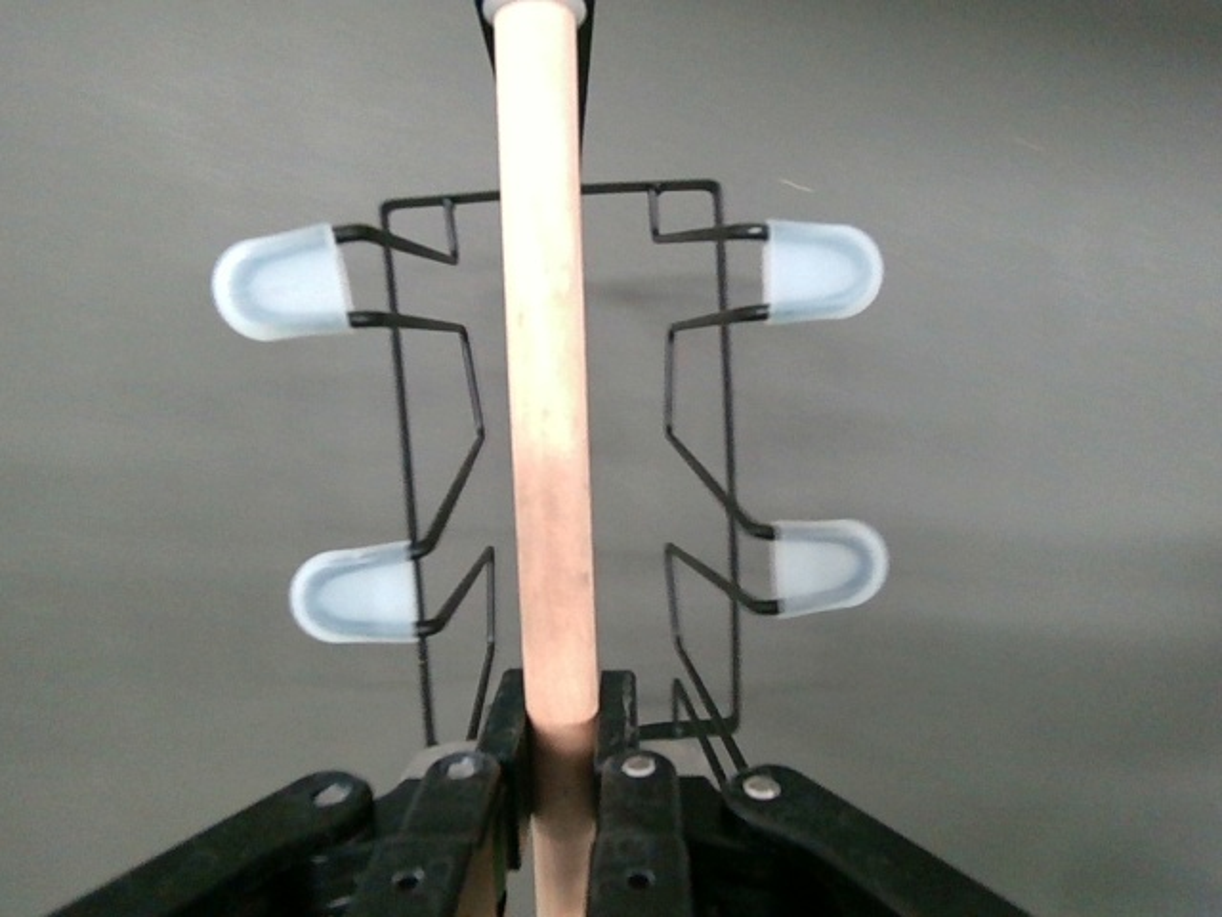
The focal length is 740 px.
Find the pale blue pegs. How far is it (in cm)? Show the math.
Location: (281, 285)
Endpoints: (215, 303), (346, 275)
Span in the image = √((346 − 215)² + (303 − 275)²) = 134 px
Physical span ≈ 2.6 cm
Distance from the camera = focal length × physical span / span in the image = 740 × 2.6 / 134 = 14.4 cm
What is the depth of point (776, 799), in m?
0.107
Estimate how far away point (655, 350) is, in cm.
41.8
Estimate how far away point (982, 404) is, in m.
0.431
